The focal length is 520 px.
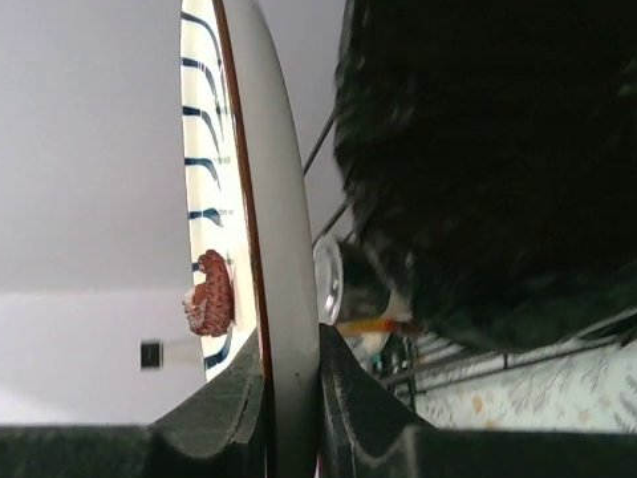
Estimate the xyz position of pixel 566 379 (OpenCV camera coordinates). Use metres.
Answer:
(0.239, 0.135, 0.501)

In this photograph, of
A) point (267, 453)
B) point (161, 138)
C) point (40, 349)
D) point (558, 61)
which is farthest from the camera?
point (40, 349)

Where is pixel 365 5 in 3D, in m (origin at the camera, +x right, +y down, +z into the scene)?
(0.026, -0.127, 0.293)

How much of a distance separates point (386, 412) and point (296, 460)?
0.088 feet

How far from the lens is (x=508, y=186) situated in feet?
0.982

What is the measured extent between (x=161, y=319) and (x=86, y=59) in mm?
606

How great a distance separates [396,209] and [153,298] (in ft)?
2.702

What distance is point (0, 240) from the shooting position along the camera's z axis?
0.747 m

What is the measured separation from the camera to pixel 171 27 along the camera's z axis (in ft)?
1.522

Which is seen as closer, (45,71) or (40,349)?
(45,71)

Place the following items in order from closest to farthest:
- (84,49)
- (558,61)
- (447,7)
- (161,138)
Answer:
(447,7) < (558,61) < (84,49) < (161,138)

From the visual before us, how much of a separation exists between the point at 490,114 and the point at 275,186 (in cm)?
23.8

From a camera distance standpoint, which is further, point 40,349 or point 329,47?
point 40,349

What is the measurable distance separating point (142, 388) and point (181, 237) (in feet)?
1.016

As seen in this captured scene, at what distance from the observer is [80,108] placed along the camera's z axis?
537mm

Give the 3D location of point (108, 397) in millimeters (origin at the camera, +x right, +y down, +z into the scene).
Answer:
(-377, 283, 903)

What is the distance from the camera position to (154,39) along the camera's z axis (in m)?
0.472

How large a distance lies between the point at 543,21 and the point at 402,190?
0.133m

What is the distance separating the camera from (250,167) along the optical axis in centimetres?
10.2

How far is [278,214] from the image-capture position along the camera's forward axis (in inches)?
4.02

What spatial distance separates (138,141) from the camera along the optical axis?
1.958 ft

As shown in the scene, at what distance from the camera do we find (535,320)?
16.0 centimetres

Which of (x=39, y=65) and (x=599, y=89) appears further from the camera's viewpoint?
(x=39, y=65)
